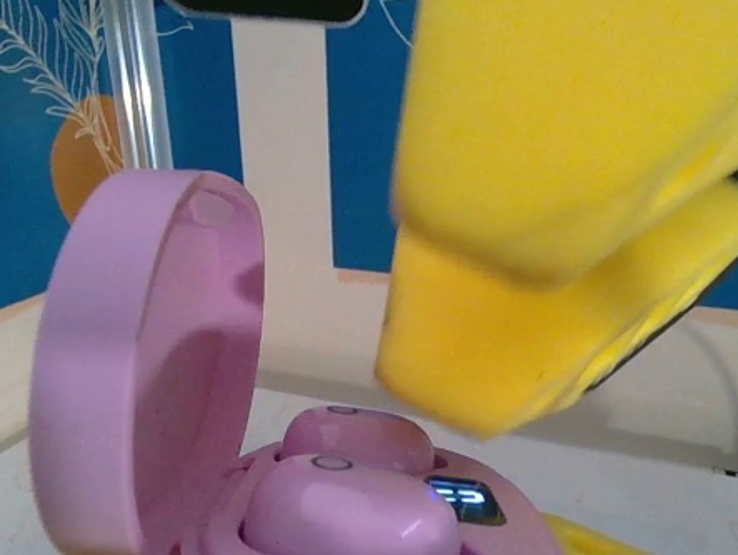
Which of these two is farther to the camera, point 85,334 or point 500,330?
point 500,330

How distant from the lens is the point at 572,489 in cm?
54.5

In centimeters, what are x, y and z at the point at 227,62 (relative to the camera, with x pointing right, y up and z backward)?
(-15.6, 23.5, -73.1)

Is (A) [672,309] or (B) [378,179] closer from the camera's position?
(A) [672,309]

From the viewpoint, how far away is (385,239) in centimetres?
71.6

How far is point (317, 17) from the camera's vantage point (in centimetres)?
13.2

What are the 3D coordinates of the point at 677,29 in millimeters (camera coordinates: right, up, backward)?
(19, 15, -41)

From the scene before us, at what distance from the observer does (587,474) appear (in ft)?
1.856

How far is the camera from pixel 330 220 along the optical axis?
2.415 feet

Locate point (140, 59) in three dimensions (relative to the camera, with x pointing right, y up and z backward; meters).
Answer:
(-0.258, 0.246, -0.750)

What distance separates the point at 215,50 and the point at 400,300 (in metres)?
0.724

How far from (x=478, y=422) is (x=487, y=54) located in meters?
0.044

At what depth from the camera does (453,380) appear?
2.92 inches

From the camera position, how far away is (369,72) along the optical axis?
0.673 meters

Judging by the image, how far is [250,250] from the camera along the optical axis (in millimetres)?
88

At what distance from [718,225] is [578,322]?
0.084ft

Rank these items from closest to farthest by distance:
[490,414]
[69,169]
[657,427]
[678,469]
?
[490,414], [678,469], [657,427], [69,169]

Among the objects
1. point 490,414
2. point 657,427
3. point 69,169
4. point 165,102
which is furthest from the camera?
point 165,102

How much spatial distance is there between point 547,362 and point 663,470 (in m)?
0.574

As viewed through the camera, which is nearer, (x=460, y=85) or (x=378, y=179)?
(x=460, y=85)

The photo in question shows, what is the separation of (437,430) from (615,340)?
0.586 metres

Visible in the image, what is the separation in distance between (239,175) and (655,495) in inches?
21.37

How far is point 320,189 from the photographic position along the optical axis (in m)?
0.730
